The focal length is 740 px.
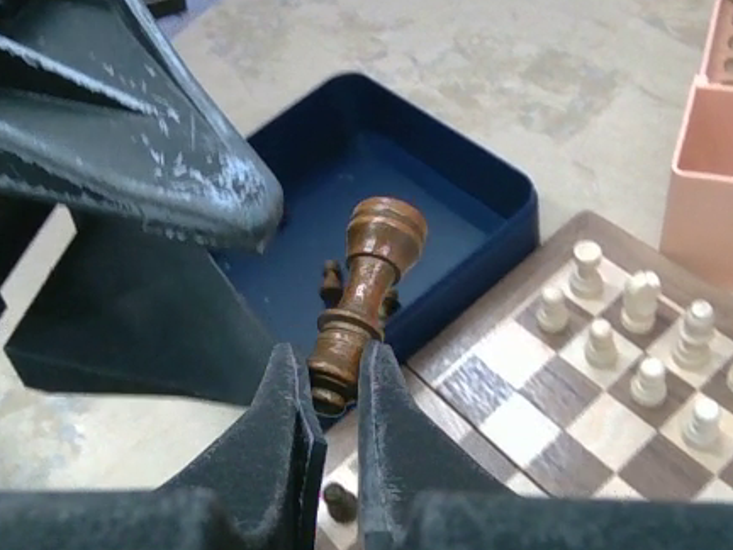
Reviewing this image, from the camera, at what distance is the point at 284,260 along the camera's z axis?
1.601 feet

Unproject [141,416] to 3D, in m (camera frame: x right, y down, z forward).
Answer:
(-0.137, 0.086, 0.443)

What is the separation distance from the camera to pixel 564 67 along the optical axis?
21.34 inches

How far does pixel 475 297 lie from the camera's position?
1.341 feet

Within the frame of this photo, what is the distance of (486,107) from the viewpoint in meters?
0.536

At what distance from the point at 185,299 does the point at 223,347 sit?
0.019 m

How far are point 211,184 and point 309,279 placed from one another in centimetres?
33.9

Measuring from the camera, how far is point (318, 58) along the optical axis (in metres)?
0.613

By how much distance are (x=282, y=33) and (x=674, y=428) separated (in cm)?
46.7

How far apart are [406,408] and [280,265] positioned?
386 mm

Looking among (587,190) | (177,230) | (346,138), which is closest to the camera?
(177,230)

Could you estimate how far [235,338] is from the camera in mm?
190

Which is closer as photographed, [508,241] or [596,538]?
[596,538]

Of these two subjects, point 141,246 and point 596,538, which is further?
point 141,246

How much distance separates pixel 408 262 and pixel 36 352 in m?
0.100

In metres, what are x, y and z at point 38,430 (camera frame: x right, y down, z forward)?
(-0.206, 0.097, 0.453)

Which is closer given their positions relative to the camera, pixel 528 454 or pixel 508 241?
pixel 528 454

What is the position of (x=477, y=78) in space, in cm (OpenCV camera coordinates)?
(8.3, -14.6, 55.6)

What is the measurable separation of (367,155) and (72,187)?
404 mm

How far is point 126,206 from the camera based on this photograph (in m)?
0.135

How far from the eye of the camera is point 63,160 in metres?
0.132

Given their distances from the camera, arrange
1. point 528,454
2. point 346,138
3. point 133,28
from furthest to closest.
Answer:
point 346,138 > point 528,454 > point 133,28

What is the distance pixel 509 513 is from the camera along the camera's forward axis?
0.034 metres
